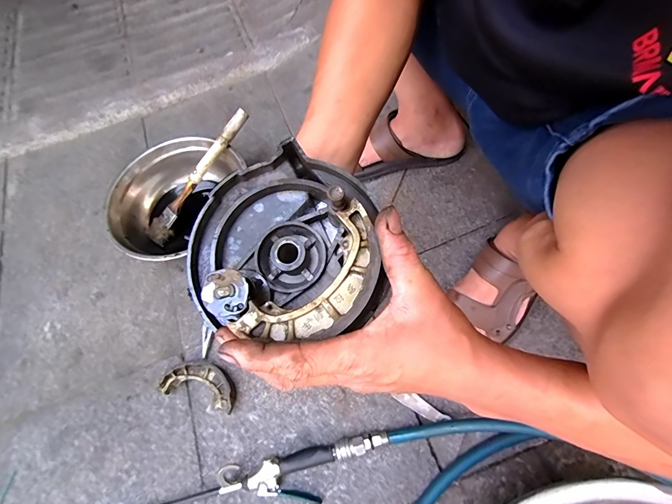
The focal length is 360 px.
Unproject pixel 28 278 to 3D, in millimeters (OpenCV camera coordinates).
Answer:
(-554, 48, 639)

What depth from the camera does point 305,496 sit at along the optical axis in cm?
45.5

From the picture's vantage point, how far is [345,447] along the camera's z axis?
1.505ft

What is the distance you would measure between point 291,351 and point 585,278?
0.15 m

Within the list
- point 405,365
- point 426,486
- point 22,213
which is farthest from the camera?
point 22,213

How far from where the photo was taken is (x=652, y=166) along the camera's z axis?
149mm

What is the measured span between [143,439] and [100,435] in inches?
2.62

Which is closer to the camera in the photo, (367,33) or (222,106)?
(367,33)

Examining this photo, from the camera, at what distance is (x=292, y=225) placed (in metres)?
0.28

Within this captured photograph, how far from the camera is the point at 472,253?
1.849ft

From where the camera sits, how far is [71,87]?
855mm

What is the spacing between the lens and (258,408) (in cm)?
51.6

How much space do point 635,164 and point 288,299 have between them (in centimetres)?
21.5

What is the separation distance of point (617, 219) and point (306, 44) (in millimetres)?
850

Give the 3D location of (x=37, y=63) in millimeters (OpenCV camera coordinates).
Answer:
(-756, -478, 900)

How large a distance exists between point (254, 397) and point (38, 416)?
327 millimetres

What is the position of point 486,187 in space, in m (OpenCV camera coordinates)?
(0.256, -0.109, 0.605)

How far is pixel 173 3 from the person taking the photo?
0.99m

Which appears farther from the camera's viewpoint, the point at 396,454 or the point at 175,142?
the point at 175,142

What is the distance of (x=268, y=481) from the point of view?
0.46 metres

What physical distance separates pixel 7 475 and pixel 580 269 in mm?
739

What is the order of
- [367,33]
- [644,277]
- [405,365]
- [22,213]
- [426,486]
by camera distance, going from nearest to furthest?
[644,277] → [405,365] → [367,33] → [426,486] → [22,213]

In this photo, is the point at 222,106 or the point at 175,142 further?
the point at 222,106
